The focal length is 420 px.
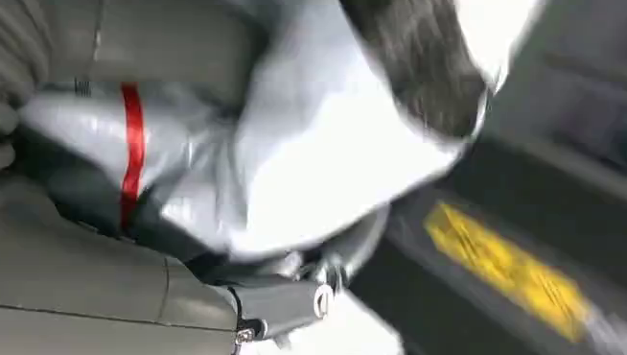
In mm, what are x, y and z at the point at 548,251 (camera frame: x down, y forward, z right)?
(41, 233, 129)

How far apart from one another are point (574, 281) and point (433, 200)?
0.088 m

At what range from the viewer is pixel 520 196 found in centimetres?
24.8

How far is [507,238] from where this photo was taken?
245 mm

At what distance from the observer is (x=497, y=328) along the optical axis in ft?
0.775

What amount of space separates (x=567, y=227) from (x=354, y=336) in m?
0.300

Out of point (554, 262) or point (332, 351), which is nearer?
point (554, 262)

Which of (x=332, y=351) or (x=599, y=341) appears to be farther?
(x=332, y=351)

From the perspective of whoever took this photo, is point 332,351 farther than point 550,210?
Yes

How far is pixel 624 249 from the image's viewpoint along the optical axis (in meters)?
0.216

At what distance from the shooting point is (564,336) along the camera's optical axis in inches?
8.66

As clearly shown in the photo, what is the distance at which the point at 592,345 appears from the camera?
21.3cm

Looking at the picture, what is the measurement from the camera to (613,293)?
8.44 inches

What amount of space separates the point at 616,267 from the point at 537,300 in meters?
0.041

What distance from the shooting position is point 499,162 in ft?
0.848

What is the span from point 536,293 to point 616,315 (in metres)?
0.035

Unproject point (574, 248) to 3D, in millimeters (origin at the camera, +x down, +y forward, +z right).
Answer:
(38, 227, 140)

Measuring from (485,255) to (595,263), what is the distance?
5.3 centimetres

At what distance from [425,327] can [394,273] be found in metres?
0.037

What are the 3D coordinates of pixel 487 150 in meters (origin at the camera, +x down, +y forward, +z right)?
(-0.017, 0.264, 0.108)

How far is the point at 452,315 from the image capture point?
24.9 cm
